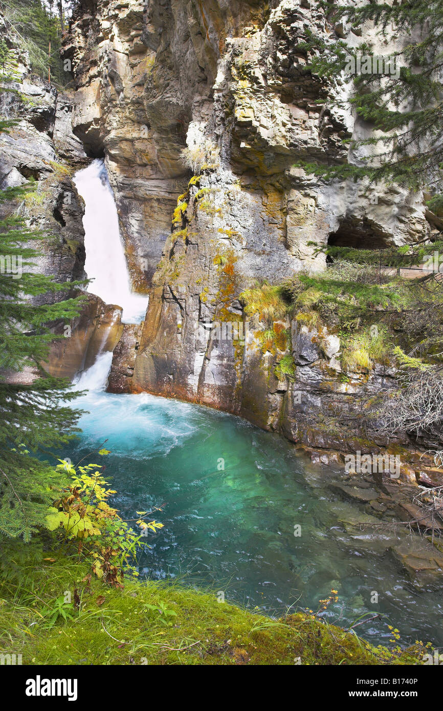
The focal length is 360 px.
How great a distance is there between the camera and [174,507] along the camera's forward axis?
551 centimetres

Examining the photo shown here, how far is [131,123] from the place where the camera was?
14.9 m

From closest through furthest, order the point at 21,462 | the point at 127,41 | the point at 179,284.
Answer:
the point at 21,462 < the point at 179,284 < the point at 127,41

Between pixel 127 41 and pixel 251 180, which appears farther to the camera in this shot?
pixel 127 41

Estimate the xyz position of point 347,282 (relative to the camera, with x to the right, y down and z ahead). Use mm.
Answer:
(1892, -1098, 5383)

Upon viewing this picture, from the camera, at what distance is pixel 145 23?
13.1 m

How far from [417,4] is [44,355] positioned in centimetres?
687

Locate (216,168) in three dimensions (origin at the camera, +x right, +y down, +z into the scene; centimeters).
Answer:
(-16, -555, 1058)

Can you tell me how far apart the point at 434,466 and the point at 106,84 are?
17958 mm

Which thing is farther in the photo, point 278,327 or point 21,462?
point 278,327

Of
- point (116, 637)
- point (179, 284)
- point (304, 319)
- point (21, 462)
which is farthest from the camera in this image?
point (179, 284)

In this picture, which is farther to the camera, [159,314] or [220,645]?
[159,314]

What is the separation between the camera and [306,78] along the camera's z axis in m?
9.08

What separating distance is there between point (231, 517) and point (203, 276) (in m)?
6.67

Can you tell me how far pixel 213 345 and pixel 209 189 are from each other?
471cm

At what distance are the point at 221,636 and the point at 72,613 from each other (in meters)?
1.12

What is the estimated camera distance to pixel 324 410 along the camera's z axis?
7.46 m

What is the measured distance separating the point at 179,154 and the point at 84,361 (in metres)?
9.50

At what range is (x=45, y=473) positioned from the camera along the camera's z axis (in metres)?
2.98

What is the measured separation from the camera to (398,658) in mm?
2686

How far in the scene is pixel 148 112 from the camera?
13805 millimetres

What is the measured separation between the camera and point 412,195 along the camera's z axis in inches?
419

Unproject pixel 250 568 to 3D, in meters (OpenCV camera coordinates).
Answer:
(0.35, 2.58, 4.33)
